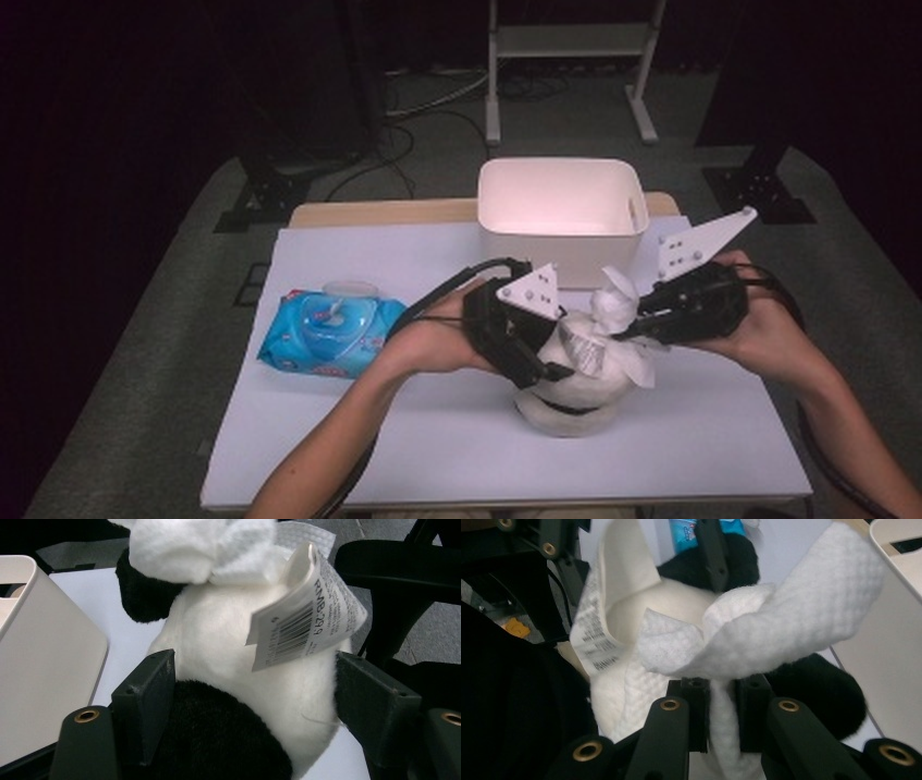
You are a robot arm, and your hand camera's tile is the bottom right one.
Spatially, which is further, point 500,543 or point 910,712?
point 500,543

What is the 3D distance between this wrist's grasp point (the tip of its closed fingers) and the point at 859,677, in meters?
0.27

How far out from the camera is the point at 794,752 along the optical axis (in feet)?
0.17

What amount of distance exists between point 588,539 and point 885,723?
1.847ft

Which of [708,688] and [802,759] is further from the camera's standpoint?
[708,688]

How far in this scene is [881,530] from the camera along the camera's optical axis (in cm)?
25.5

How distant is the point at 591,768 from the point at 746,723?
4.7cm

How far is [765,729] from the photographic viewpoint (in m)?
0.07

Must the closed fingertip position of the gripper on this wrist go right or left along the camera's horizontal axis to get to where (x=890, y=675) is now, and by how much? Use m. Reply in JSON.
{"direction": "right", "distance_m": 0.198}

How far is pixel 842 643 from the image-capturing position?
1.011 ft

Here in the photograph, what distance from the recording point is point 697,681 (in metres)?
0.08

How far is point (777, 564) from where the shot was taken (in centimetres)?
42.4

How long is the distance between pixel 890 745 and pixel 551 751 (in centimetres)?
39.3

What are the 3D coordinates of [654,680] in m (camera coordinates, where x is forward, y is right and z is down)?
(0.096, -0.015, 0.013)

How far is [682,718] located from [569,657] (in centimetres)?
44.6

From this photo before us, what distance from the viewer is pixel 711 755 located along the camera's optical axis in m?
0.08

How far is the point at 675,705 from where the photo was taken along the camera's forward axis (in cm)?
7.1

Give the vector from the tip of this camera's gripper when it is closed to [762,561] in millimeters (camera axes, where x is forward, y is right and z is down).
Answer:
(317, 121, -166)

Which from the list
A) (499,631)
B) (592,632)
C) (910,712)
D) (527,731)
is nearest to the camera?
(592,632)

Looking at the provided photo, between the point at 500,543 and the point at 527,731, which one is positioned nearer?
the point at 527,731

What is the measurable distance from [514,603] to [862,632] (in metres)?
1.55

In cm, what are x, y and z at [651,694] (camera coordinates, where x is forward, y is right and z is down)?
(9.5, -1.6, 1.8)

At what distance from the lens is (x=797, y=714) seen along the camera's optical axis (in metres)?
0.07

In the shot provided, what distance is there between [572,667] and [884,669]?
1.525 feet

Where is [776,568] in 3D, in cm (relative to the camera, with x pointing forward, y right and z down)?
(42.0, 15.1, -14.5)

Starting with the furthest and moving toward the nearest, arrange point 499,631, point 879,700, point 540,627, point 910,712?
point 540,627, point 499,631, point 879,700, point 910,712

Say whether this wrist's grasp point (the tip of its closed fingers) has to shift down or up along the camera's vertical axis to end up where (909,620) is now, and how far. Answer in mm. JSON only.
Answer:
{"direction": "up", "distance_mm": 32}
